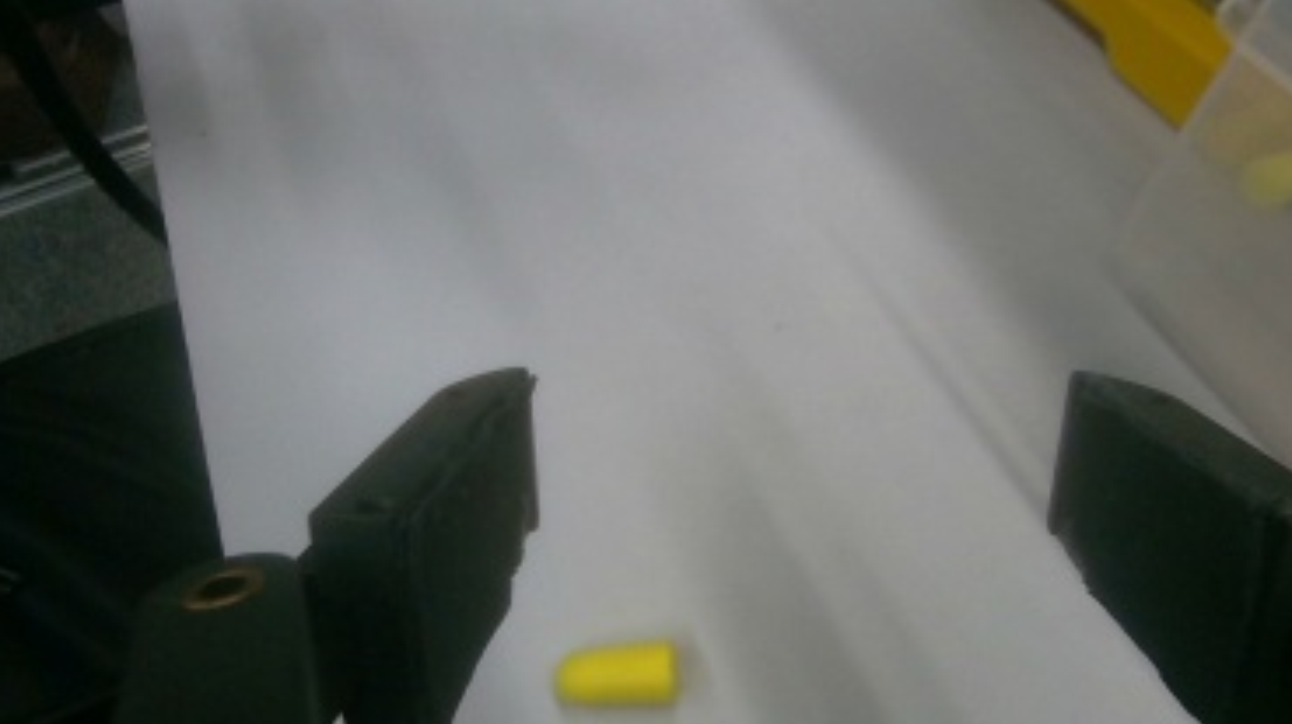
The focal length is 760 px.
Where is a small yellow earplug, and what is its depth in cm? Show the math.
Location: (621, 673)
Edges: (558, 673), (681, 673)
Apparent size = 681 − 558 = 123 px
Physical size ≈ 2.5 cm
Depth = focal length × physical size / apparent size = 760 × 2.5 / 123 = 15.4 cm
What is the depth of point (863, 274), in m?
0.21
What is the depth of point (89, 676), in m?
0.19
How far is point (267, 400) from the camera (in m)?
0.20
